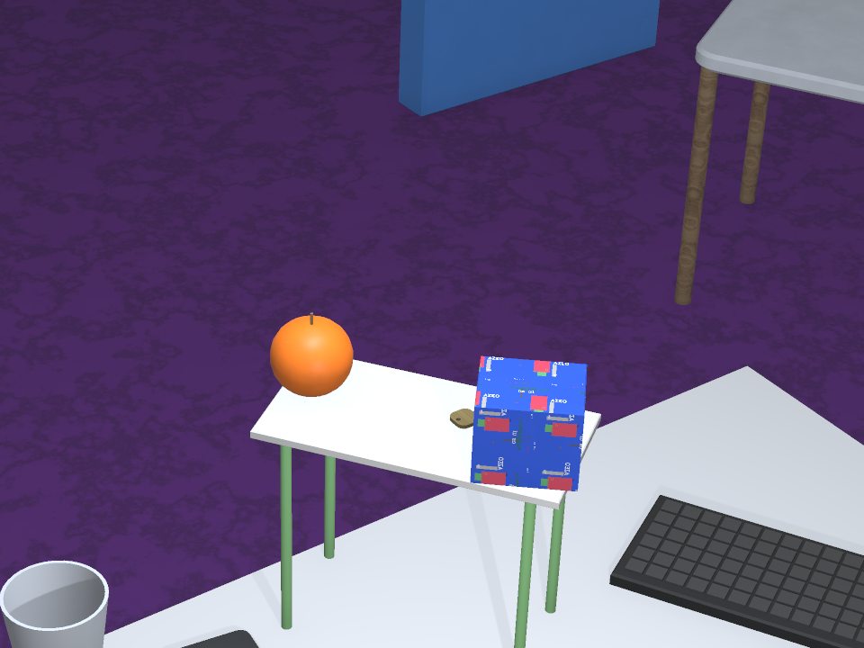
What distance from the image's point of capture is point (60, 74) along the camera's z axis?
4.115m

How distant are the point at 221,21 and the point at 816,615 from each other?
9.188 ft

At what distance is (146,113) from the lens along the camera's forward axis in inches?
156.97

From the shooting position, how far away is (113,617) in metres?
2.774

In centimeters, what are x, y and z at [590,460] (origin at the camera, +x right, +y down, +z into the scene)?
(15.2, 13.1, 200.3)

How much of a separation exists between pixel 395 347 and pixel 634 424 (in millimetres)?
1312

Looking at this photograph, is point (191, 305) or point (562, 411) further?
point (191, 305)

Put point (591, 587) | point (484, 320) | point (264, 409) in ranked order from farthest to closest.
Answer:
point (484, 320) > point (264, 409) > point (591, 587)

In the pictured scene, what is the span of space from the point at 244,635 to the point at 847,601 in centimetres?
52.3

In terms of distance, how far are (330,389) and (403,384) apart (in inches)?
2.76

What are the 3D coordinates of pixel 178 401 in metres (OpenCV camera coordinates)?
(-0.387, 0.119, 3.195)

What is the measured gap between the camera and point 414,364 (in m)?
3.304

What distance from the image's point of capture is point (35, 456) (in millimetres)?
3066

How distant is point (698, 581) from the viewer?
6.004 feet

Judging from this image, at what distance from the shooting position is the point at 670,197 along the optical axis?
3784mm

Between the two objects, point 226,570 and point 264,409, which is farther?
point 264,409

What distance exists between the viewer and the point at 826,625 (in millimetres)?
1787
